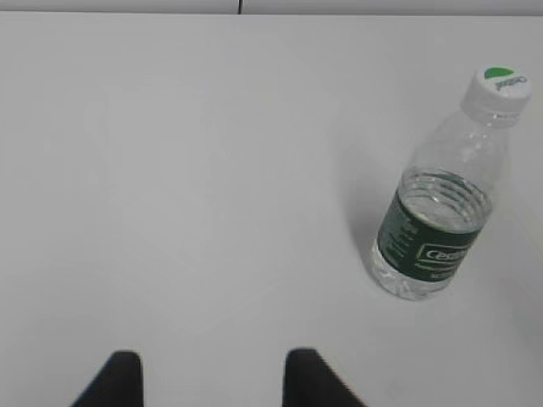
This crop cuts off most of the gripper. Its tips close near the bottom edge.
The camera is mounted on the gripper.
Would a 0.4 m advance of the TCP along its approach vector fall short of the cap seen at (498, 87)? Return a boolean.
Answer:
False
How much lateral travel brings the tool tip in line with the cap seen at (498, 87)? Round it.
Answer:
Right by 0.16 m
Looking at this wrist-camera photo, should the end effector go up or down to be pointed right at the cap seen at (498, 87)?
Answer:
Up
